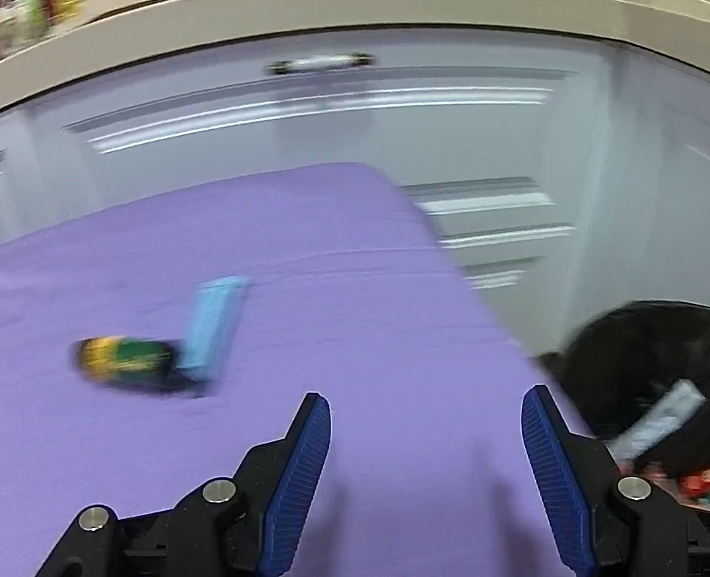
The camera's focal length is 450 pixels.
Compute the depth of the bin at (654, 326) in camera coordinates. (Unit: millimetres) 336 mm or so.
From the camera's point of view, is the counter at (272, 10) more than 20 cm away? yes
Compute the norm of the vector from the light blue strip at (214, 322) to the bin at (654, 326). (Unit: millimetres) Straight line: 356 mm.
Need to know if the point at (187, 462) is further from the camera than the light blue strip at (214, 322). no
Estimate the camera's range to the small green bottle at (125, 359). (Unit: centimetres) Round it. About 19 cm.
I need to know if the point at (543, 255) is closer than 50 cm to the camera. no
